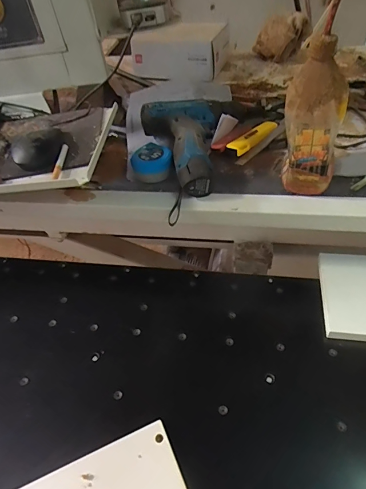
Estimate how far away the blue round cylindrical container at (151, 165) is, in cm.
58.4
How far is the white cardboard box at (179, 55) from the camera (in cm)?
83.2
